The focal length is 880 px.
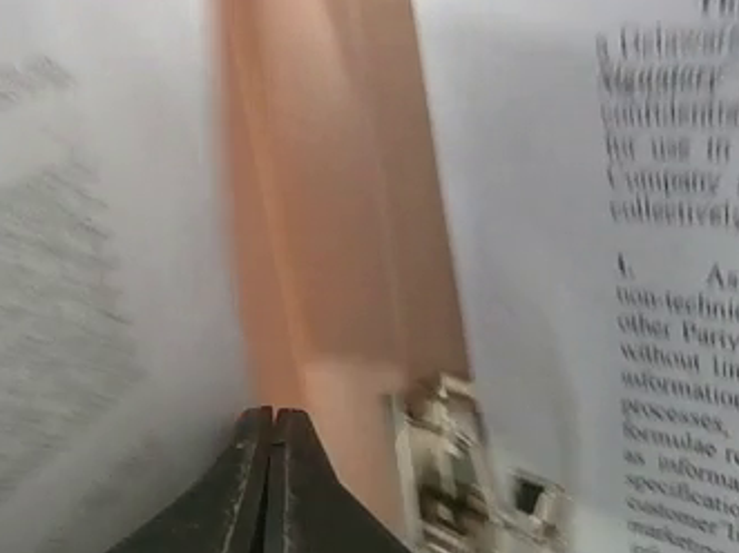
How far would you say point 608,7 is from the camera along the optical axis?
119 mm

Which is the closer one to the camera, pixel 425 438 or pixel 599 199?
pixel 599 199

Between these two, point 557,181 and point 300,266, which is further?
point 300,266

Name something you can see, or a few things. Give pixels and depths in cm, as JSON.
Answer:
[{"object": "clip", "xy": [474, 480], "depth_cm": 17.2}]

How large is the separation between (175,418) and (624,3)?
9.8 cm

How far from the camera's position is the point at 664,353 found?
0.132 meters

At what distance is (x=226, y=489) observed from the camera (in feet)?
0.336

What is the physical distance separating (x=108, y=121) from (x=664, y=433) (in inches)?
3.90

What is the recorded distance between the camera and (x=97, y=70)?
0.133 meters

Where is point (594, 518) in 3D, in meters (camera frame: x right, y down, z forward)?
(0.039, 0.043, 0.155)

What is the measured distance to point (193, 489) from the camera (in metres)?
0.103

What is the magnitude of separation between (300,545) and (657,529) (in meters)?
0.082

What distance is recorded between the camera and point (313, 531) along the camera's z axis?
8.9cm

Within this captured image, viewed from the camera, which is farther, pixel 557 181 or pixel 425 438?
pixel 425 438

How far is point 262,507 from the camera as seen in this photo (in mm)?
99

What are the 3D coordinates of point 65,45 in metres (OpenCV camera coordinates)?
(-0.045, -0.035, 0.129)

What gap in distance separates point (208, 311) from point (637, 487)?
0.078 meters

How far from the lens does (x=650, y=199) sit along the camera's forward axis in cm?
12.5
